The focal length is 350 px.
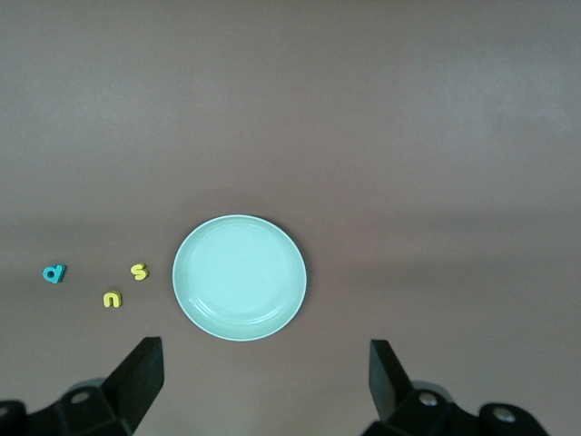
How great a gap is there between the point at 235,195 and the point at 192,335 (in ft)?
0.790

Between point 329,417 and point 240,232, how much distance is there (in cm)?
35.8

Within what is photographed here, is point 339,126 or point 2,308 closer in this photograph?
point 339,126

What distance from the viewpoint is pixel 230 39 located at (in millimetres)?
475

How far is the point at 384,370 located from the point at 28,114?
587 millimetres

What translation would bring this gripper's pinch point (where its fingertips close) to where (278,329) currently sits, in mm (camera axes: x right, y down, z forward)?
(-11, 108, 372)

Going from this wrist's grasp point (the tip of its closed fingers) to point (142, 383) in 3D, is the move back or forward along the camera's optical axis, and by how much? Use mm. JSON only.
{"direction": "back", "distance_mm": 35}

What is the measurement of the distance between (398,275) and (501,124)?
0.265 m

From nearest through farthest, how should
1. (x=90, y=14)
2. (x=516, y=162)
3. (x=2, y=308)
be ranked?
1. (x=90, y=14)
2. (x=516, y=162)
3. (x=2, y=308)

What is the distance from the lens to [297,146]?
50.5cm

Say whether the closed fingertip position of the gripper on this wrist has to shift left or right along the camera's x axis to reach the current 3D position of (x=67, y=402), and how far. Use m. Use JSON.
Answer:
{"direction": "left", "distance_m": 0.055}

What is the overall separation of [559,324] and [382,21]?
1.783ft

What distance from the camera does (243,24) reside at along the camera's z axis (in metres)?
0.471

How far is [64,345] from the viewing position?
0.569m

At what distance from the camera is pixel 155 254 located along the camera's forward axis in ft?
1.763

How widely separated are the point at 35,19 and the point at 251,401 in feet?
2.140

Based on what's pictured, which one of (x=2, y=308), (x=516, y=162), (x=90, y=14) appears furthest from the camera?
(x=2, y=308)

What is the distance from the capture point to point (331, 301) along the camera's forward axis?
553 mm

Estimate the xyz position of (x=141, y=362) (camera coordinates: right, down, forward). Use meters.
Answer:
(-0.055, 0.053, 0.128)

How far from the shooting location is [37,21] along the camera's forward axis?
470 millimetres

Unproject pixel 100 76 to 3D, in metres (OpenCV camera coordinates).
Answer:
(-0.267, -0.198, 0.484)

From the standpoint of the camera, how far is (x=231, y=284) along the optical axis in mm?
543

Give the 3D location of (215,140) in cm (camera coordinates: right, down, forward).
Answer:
(-11.0, -11.3, 50.2)

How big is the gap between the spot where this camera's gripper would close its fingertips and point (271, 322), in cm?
39.5

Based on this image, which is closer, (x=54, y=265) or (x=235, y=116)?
(x=235, y=116)

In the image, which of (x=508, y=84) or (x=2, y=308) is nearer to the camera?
(x=508, y=84)

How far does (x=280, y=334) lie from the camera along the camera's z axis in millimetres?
566
